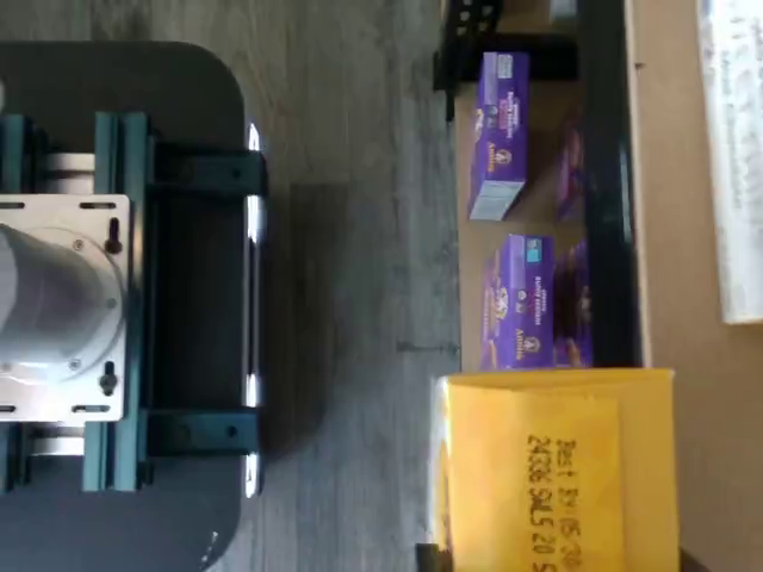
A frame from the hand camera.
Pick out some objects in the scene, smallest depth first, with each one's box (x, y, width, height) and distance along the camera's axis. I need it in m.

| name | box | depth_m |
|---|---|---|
| white box | [697, 0, 66, 324] | 0.264 |
| black shelving unit | [434, 0, 209, 367] | 0.336 |
| purple box | [480, 235, 74, 136] | 0.735 |
| purple box | [469, 52, 60, 168] | 0.752 |
| purple box | [553, 241, 40, 126] | 0.827 |
| purple box | [557, 111, 27, 109] | 0.868 |

